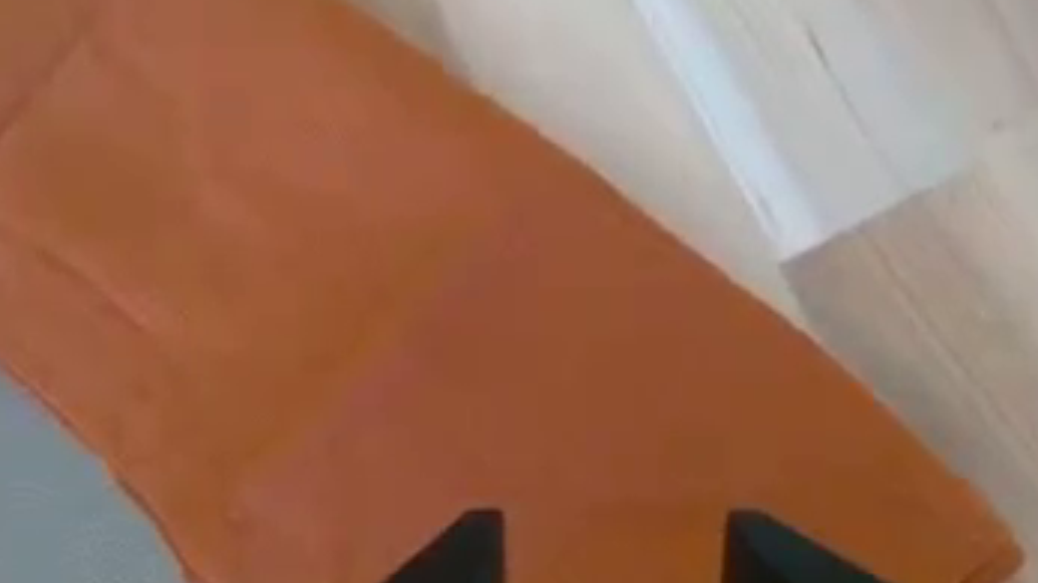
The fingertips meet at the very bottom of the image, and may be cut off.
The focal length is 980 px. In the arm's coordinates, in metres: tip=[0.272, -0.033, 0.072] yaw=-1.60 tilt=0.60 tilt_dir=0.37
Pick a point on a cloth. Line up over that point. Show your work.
Cloth: pixel (336, 306)
Going straight down, the gripper lands at: (694, 562)
Offset right in the image ≈ -0.072 m
Offset up in the image ≈ 0.053 m
Image right, in the arm's axes = (cos(yaw), sin(yaw)) = (cos(-1.60), sin(-1.60)) = (-0.029, -1.000)
Image up, in the arm's axes = (-sin(yaw), cos(yaw)) = (1.000, -0.029)
Move = offset right × image right + offset up × image up = -0.072 × (-0.029, -1.000) + 0.053 × (1.000, -0.029) = (0.055, 0.070) m
New position = tip + move = (0.272, -0.033) + (0.055, 0.070) = (0.327, 0.037) m
Length of the move = √(0.055² + 0.070²) = 0.089 m
Lined up already (within 0.02 m)? 0.089 ≥ 0.02, so no
